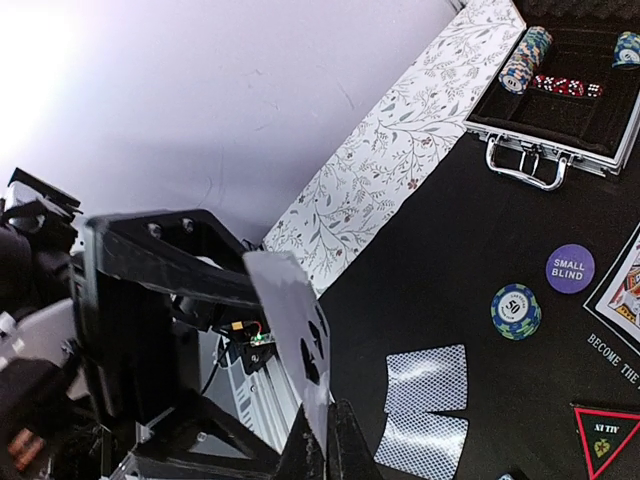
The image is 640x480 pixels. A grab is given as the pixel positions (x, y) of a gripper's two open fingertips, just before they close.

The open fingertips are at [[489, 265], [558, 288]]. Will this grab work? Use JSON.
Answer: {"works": false, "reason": "misses"}

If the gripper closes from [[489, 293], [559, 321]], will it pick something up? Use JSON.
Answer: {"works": true}

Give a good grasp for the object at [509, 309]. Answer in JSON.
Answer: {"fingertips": [[491, 339], [545, 292]]}

